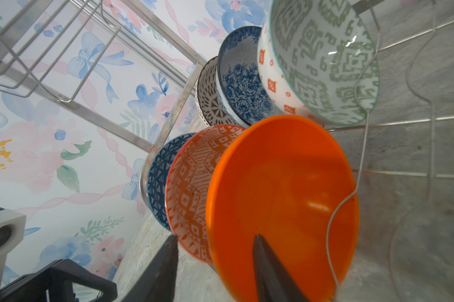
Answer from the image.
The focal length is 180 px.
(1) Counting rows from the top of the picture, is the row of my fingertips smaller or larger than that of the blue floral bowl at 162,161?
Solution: larger
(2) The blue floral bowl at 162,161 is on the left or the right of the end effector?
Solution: left
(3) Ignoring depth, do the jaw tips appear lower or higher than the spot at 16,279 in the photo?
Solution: higher
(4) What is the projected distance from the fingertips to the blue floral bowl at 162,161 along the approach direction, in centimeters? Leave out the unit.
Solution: 11.1
